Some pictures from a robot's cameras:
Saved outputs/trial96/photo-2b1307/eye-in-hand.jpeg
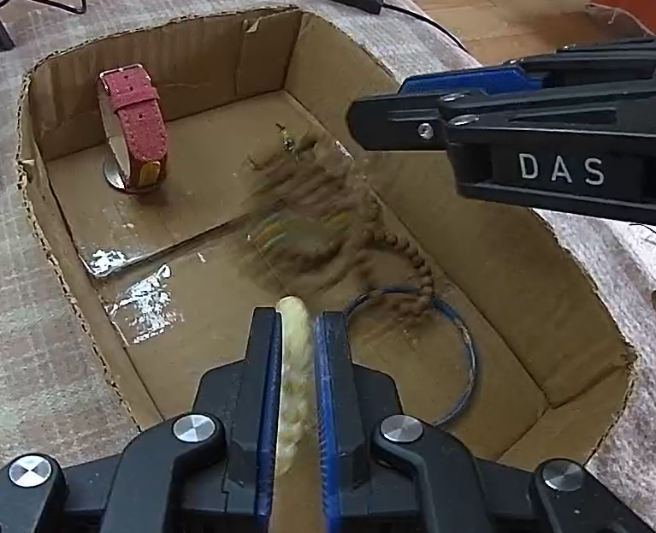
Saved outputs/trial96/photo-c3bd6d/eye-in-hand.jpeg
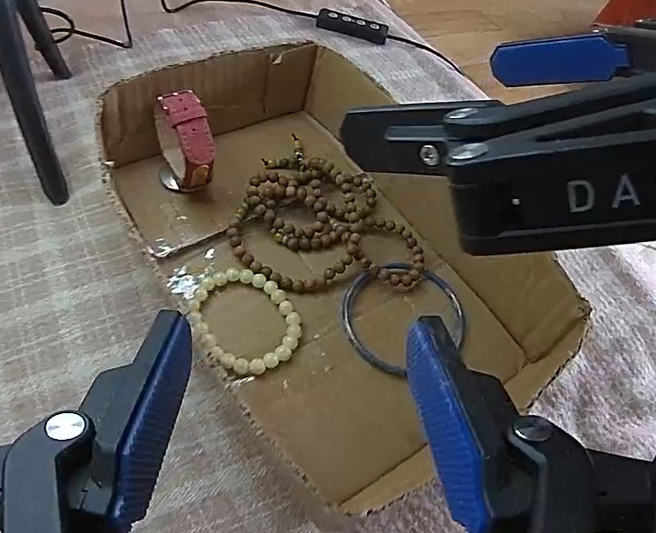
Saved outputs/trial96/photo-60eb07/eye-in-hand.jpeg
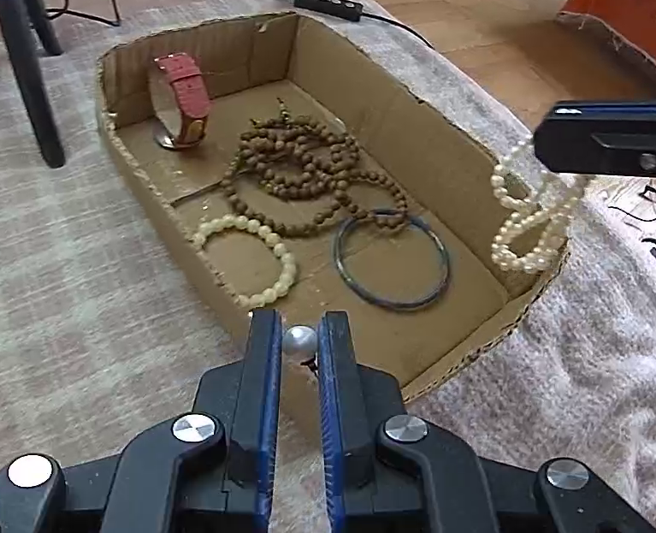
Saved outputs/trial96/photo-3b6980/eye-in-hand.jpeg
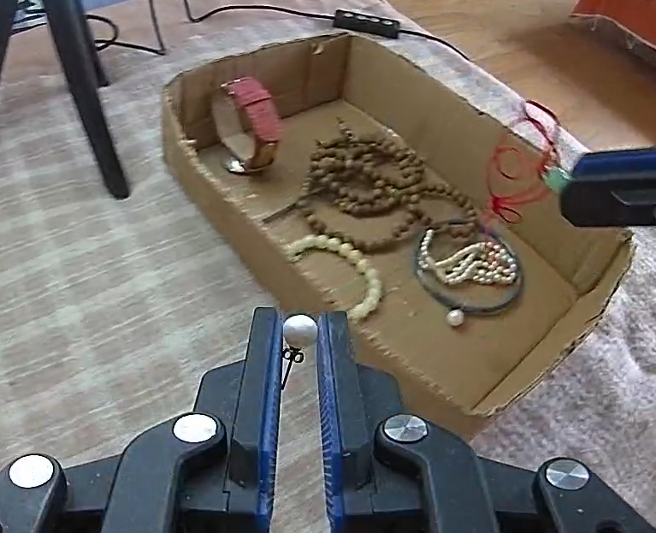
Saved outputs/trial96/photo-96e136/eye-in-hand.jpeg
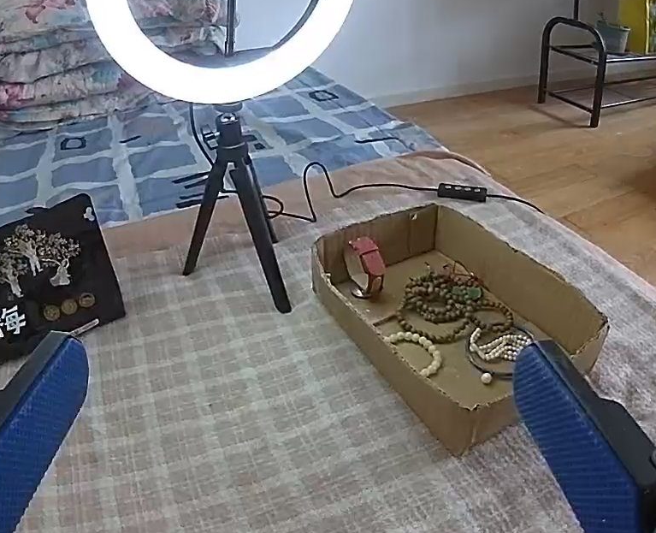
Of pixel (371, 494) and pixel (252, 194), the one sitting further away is pixel (252, 194).
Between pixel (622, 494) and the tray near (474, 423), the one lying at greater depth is the tray near (474, 423).
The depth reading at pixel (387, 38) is 1.865 metres.
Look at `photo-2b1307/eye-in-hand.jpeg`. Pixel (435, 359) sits 0.237 metres from the camera.
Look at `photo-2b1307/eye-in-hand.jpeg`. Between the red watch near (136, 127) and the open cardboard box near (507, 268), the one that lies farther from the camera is the open cardboard box.
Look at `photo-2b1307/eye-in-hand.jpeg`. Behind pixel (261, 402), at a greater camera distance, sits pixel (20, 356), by 0.106 metres.
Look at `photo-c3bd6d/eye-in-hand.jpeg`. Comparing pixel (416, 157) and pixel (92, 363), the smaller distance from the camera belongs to pixel (416, 157).
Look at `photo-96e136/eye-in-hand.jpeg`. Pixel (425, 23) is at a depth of 1.893 metres.
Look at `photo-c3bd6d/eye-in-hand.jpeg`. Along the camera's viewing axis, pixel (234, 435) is 0.243 metres out.
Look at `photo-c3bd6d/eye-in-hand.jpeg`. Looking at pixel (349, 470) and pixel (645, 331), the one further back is pixel (645, 331).
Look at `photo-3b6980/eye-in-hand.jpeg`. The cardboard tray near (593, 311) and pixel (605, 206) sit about 0.100 metres from each other.
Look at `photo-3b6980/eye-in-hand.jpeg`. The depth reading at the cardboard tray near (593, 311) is 0.241 metres.
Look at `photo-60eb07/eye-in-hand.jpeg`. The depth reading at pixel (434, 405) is 0.269 metres.
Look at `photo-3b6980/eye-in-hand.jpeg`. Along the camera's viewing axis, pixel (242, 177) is 0.332 metres out.
